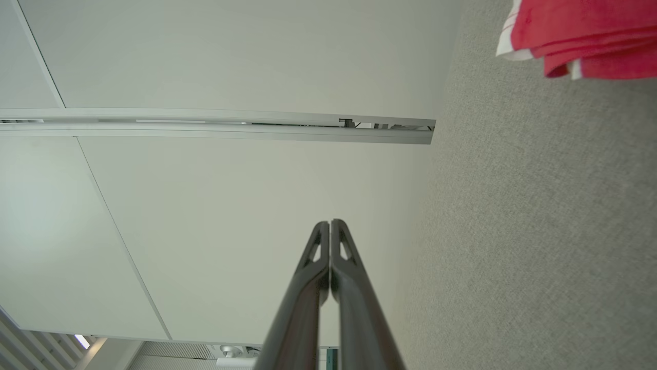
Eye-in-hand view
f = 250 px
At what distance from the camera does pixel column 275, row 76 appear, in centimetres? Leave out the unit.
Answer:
62.1
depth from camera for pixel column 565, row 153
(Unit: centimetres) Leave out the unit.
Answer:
14.7
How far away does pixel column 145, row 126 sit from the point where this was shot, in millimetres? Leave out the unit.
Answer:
678
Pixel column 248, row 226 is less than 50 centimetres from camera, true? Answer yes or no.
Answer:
no
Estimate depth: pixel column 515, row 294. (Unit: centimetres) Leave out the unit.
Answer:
17.9
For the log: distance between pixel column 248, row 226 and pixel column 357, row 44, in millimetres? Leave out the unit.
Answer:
595
